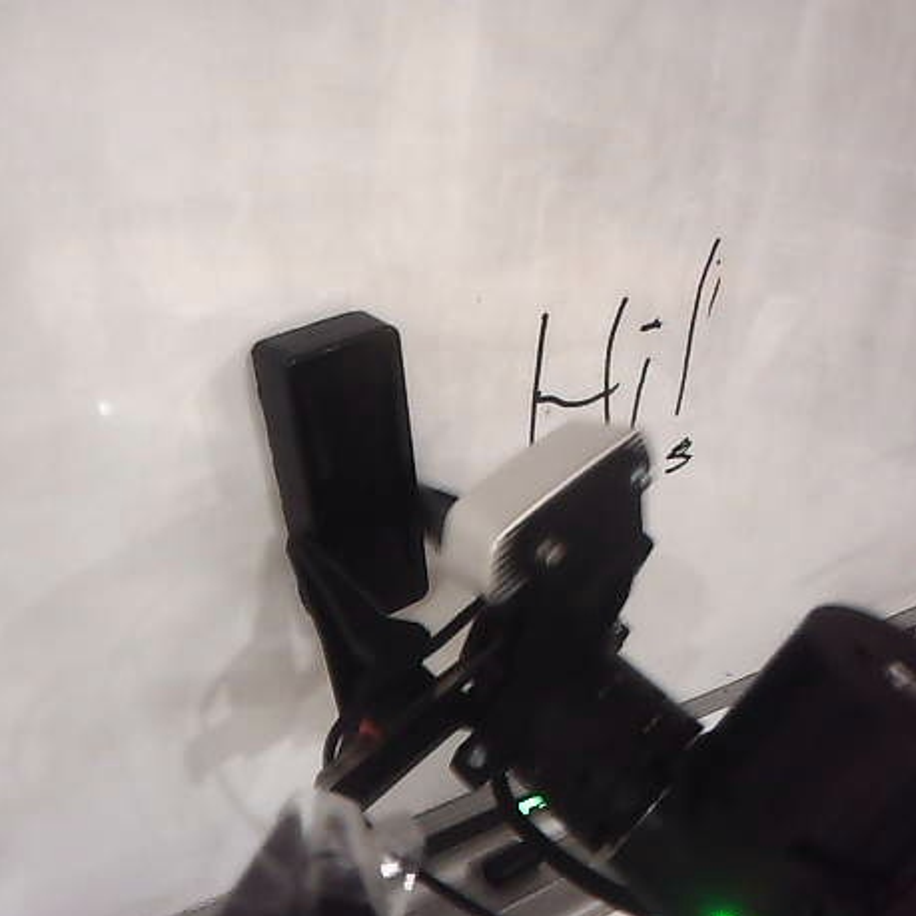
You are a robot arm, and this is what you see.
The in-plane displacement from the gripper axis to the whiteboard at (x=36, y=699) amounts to 13 cm left and 16 cm down.
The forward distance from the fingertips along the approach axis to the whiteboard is 19 cm.
